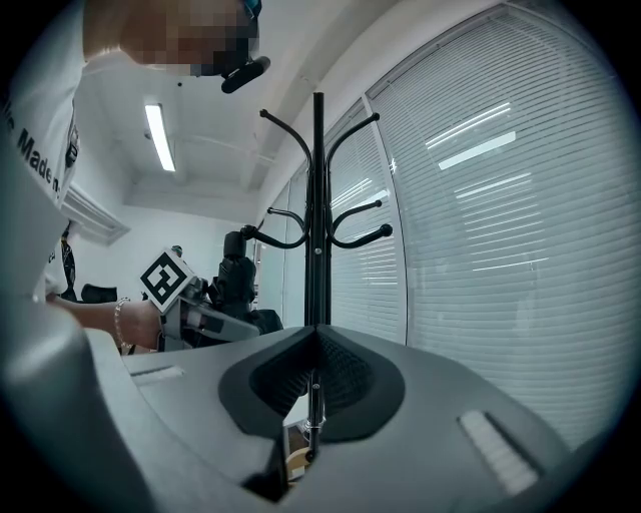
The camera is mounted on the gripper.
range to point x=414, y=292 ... 0.5 m.
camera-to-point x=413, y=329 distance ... 0.5 m.
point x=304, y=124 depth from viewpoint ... 1.8 m.
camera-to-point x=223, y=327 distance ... 0.2 m.
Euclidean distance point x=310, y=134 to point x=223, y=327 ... 2.2 m.
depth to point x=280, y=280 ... 1.8 m.
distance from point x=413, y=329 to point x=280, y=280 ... 1.6 m.
